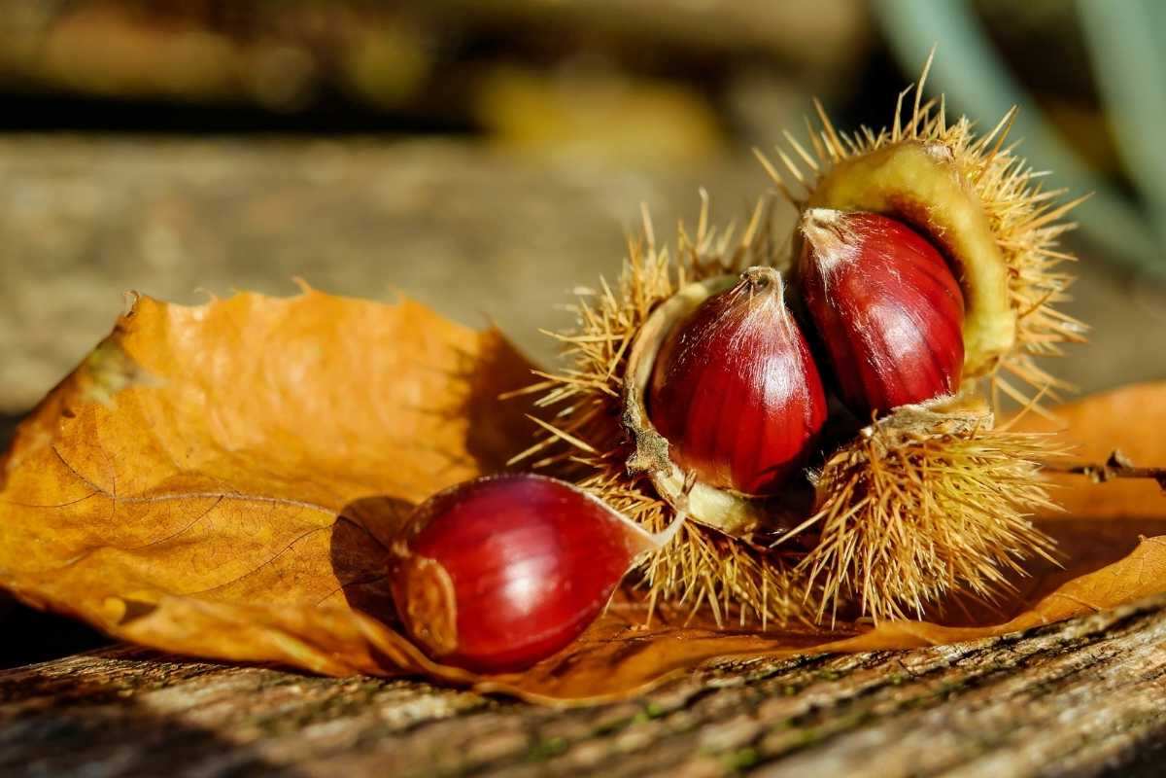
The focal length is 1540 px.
Sanity check: how long is the red chestnut at column 511, row 569 really? [mm] Just the number. -> 34
Compute the depth of the red chestnut at column 511, row 569 in camera coordinates. [mm] Just the number. -> 179
To grasp the red chestnut at column 511, row 569, what opening width is needed? [mm] Just the number. -> 22
